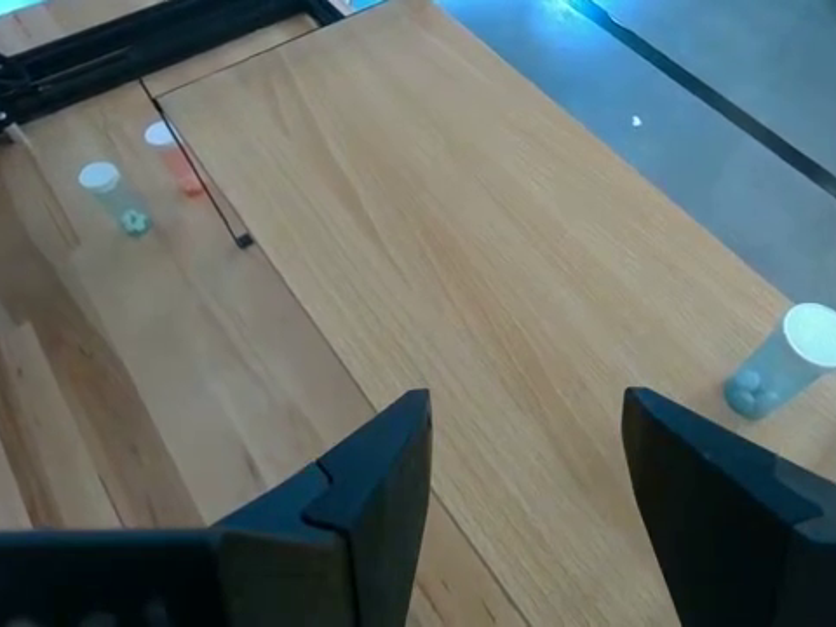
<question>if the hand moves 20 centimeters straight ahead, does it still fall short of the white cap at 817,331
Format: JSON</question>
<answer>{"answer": false}</answer>
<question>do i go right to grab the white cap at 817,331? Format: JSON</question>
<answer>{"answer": true}</answer>
